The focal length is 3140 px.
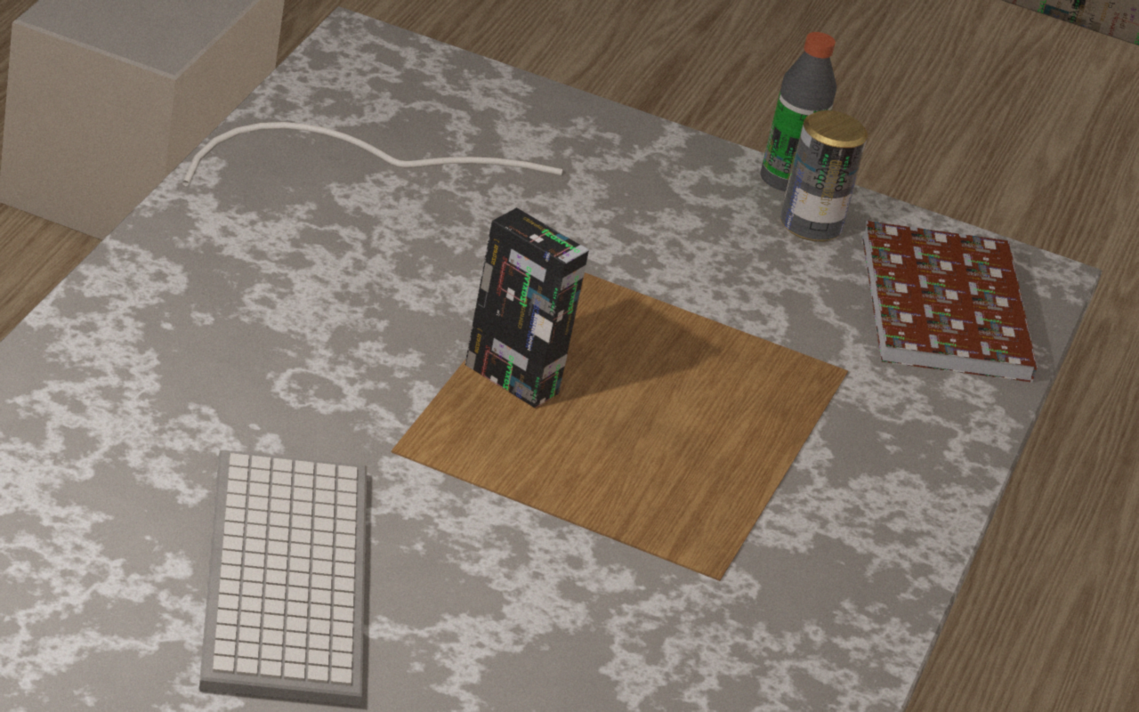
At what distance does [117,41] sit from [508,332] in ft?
4.788

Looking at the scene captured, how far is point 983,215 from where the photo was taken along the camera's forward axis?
475.9cm

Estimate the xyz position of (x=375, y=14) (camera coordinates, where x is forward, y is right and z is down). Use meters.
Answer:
(4.937, -0.306, -0.537)

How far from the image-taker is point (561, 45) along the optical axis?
4.958 meters

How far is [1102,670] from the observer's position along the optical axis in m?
3.922

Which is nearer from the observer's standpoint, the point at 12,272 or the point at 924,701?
the point at 924,701

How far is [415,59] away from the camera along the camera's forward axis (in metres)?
3.370

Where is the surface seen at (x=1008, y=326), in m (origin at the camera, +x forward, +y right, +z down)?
(3.108, 0.435, -0.030)

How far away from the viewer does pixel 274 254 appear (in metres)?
3.026

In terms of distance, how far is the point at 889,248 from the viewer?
318.7cm

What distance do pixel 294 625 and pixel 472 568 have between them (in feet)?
0.631

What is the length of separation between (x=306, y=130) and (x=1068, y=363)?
1612 millimetres

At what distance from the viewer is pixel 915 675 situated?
267.8 cm

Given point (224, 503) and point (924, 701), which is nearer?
point (224, 503)

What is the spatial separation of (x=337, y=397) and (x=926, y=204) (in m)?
2.062

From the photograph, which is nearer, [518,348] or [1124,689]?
[518,348]

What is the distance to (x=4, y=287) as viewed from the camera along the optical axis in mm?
4182
